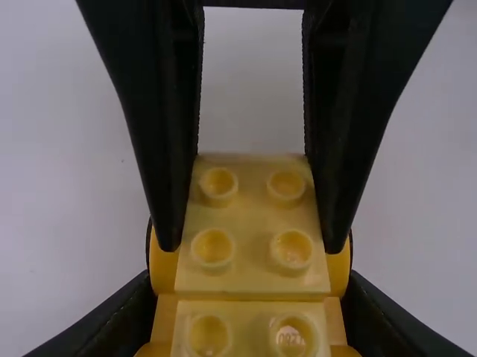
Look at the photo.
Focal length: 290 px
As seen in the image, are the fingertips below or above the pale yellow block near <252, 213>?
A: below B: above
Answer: A
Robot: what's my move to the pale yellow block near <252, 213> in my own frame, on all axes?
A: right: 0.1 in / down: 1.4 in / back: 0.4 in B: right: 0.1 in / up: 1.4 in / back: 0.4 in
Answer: B
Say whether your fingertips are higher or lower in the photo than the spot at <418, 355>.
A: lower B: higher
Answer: B
